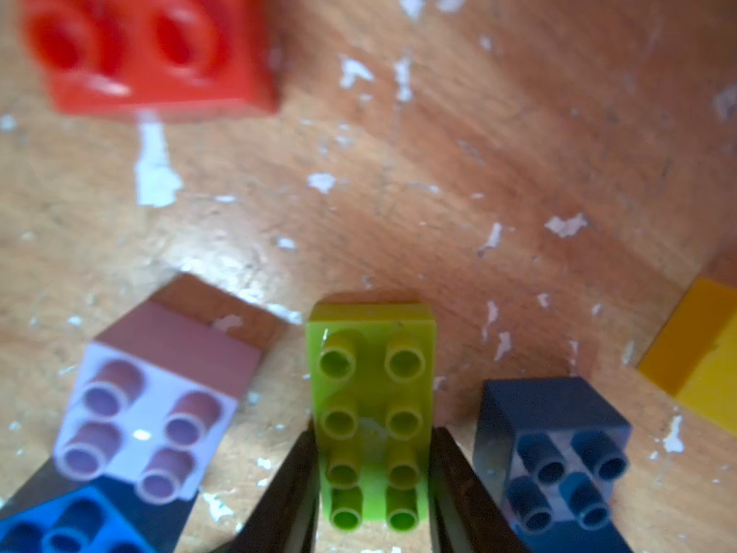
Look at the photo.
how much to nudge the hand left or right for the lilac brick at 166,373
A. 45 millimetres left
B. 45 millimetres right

A

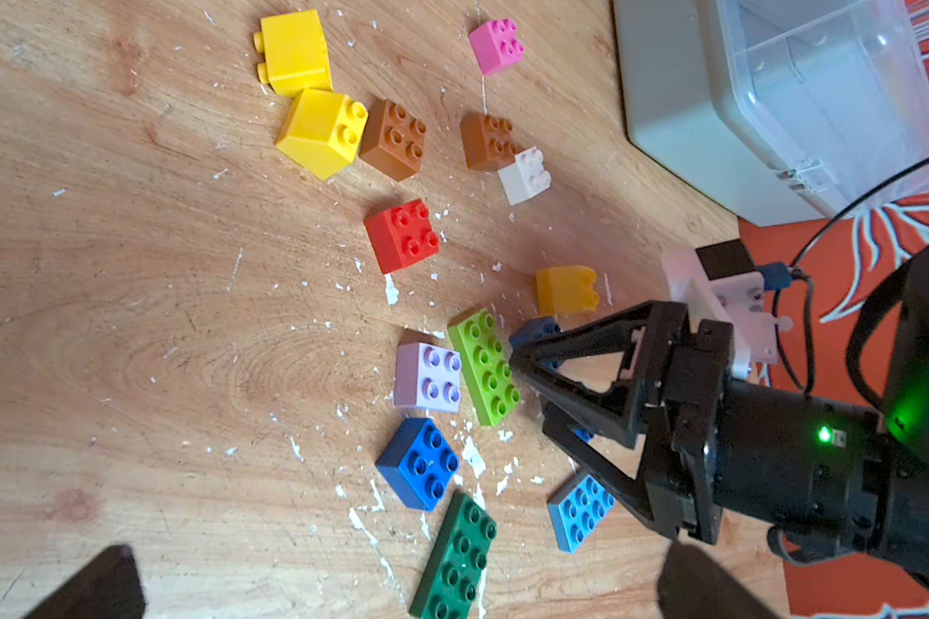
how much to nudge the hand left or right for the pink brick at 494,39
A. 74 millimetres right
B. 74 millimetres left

A

